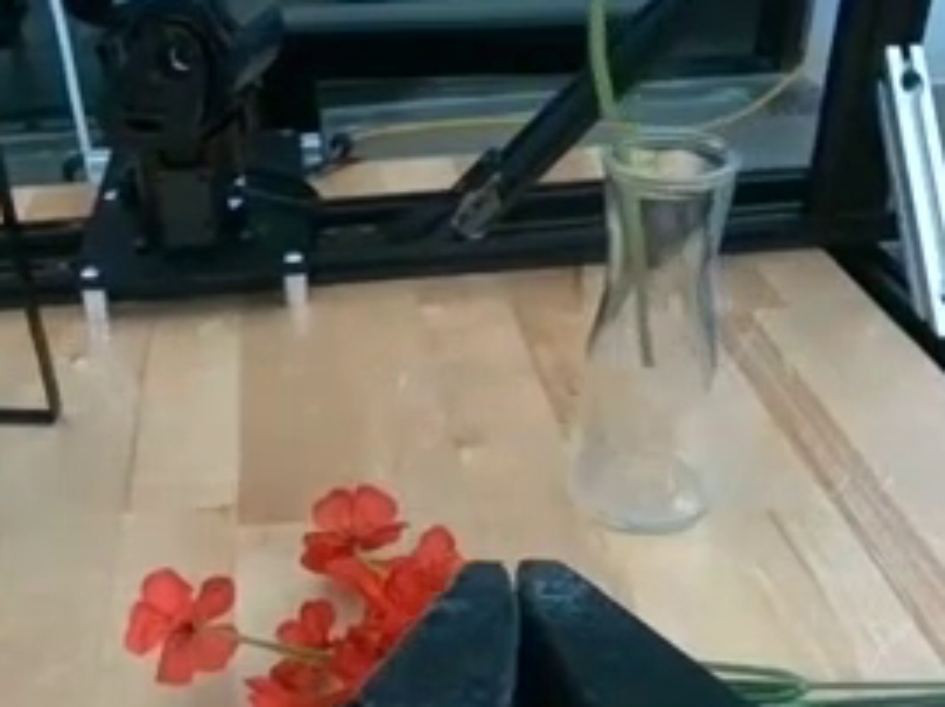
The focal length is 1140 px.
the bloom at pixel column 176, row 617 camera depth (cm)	35.7
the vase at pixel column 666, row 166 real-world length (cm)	15.3
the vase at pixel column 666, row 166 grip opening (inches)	1.8
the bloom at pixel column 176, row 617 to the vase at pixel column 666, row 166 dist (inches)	8.6
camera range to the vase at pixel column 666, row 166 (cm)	37.6
